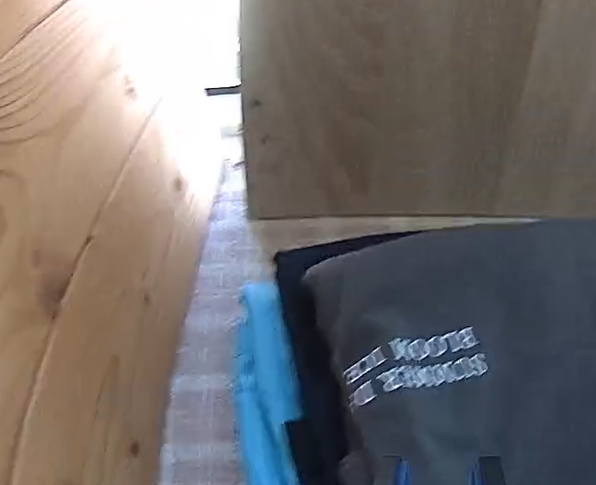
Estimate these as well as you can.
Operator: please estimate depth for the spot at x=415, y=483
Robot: 6.4 in.
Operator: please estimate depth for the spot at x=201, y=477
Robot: 9.0 in.
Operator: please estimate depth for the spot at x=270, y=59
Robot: 11.4 in.
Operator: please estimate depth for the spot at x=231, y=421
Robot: 9.9 in.
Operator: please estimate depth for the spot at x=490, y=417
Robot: 7.0 in.
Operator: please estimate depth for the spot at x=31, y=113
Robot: 8.2 in.
